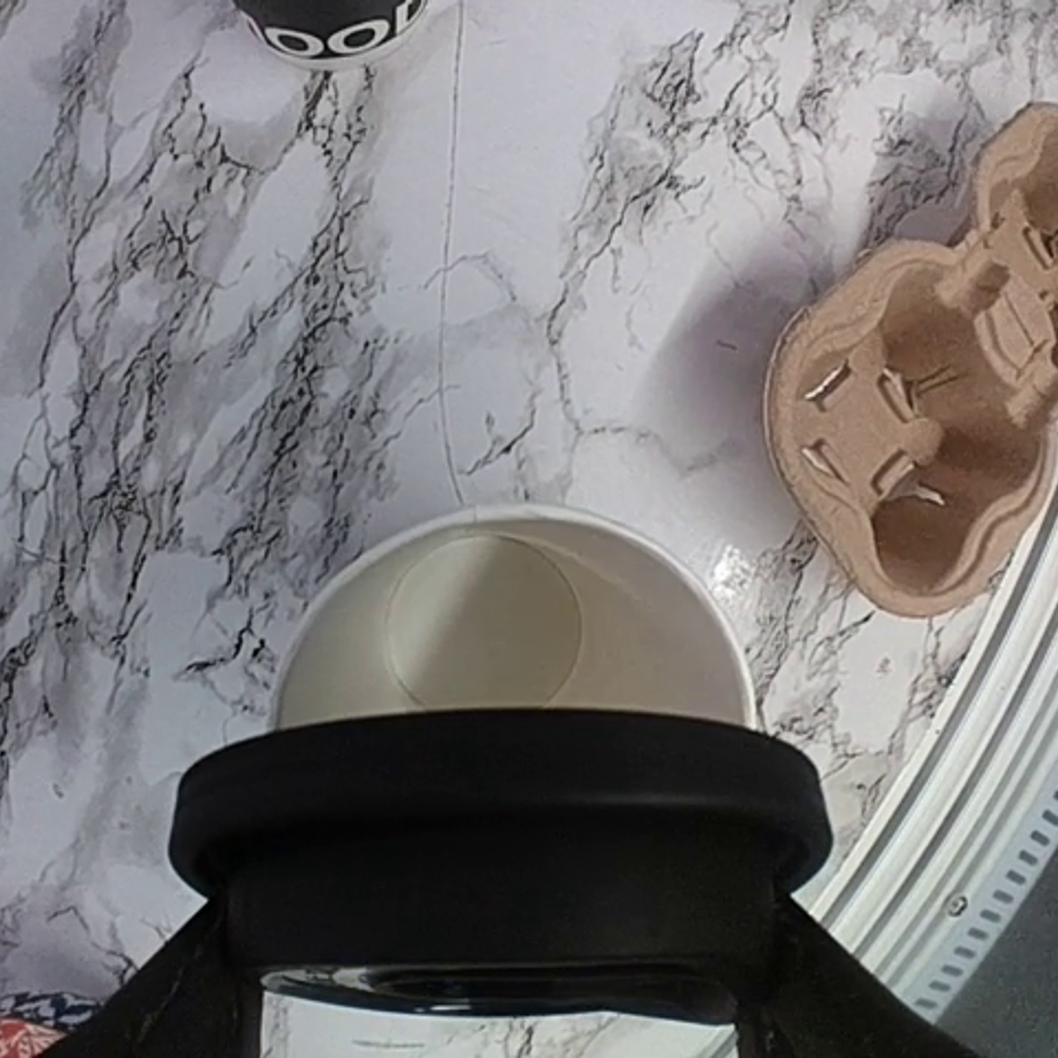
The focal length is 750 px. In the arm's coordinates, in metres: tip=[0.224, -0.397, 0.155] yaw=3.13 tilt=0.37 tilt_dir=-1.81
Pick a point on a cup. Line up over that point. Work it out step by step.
Cup: at (499, 607)
Going straight down, the gripper lands at: (460, 687)
Error right in the image ≈ 0.013 m
Error up in the image ≈ 0.024 m
Image right, in the arm's axes = (cos(yaw), sin(yaw)) = (cos(3.13), sin(3.13)) = (-1.000, 0.012)
Image up, in the arm's axes = (-sin(yaw), cos(yaw)) = (-0.012, -1.000)
Move = error right · image right + error up · image up = 0.013 · (-1.000, 0.012) + 0.024 · (-0.012, -1.000) = (-0.013, -0.024) m
New position = tip + move = (0.224, -0.397) + (-0.013, -0.024) = (0.211, -0.421) m
Distance to move = √((-0.013)² + (-0.024)²) = 0.027 m
Lined up already (within 0.02 m)? 0.027 ≥ 0.02, so no
